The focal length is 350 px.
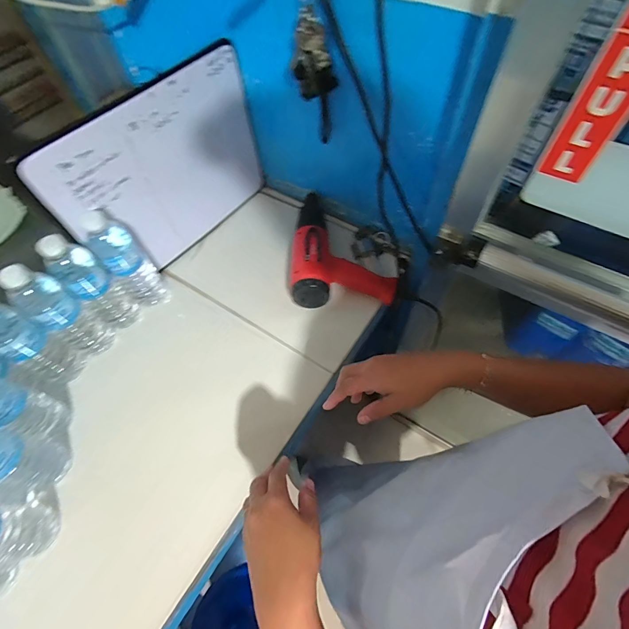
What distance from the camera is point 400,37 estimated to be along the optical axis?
0.443 m

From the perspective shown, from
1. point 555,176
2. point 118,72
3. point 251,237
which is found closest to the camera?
point 555,176

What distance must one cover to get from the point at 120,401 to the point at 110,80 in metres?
0.484

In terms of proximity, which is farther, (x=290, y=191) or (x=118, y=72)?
(x=290, y=191)

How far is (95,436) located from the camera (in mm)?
563

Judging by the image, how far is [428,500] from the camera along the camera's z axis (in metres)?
0.303

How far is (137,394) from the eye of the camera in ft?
1.983

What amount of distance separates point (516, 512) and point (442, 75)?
1.551 ft

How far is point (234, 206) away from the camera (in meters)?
0.788

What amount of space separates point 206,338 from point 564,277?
565mm

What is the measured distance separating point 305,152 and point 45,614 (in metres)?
0.800

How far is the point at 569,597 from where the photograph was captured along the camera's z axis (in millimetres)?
177

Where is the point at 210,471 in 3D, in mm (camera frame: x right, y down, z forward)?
(-177, 266, 599)

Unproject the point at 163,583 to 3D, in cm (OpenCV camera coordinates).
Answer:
(-21.9, 39.1, 51.2)

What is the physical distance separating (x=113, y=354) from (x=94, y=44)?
0.464 m

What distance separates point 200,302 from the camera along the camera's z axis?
2.223 feet

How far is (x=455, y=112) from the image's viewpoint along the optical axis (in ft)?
1.501

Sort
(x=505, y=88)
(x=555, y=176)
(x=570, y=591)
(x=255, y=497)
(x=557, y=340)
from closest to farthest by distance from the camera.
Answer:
(x=570, y=591)
(x=255, y=497)
(x=555, y=176)
(x=505, y=88)
(x=557, y=340)

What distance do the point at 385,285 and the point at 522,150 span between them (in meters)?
1.002

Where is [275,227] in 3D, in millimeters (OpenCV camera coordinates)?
(-84, -190, 763)

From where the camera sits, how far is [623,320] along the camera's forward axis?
0.441 m

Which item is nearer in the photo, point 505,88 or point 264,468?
point 264,468

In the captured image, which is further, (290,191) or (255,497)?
(290,191)
